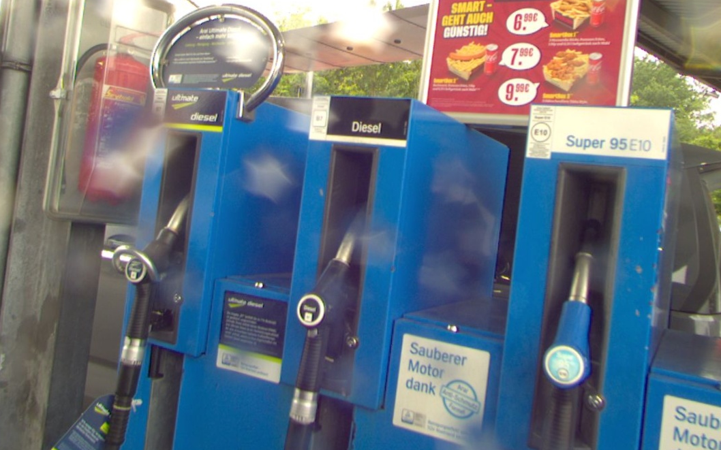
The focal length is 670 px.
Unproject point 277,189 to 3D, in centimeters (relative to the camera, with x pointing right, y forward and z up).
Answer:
(-18, 146, 7)

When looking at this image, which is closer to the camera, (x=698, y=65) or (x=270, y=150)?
(x=270, y=150)

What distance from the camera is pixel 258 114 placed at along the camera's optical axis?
133 centimetres

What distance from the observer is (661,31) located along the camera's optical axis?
1.31 metres

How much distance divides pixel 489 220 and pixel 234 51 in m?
0.70

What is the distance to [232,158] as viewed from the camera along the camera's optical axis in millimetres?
1365

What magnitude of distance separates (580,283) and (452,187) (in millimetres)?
1136

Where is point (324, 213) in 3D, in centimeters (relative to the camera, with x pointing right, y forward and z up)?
(-9, 165, 3)

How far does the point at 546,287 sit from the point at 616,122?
120 centimetres

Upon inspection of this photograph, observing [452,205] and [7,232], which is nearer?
[452,205]

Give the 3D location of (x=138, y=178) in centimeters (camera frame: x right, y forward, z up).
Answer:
(-63, 187, 13)

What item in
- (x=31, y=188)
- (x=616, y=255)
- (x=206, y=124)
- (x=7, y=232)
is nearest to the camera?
(x=206, y=124)

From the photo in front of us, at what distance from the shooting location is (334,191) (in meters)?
1.69

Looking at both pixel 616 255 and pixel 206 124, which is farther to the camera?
pixel 616 255

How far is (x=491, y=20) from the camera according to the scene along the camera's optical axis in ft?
4.27

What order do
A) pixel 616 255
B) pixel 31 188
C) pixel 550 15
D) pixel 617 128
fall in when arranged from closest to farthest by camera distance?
1. pixel 617 128
2. pixel 550 15
3. pixel 31 188
4. pixel 616 255

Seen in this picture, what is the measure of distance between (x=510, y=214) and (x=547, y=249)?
47 centimetres

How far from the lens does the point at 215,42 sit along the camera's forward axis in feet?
4.71

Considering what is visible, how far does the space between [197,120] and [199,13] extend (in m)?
0.21

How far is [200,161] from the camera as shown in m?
1.41

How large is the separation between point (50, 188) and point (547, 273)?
161cm

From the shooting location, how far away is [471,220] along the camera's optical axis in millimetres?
1488

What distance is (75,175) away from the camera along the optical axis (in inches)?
68.2
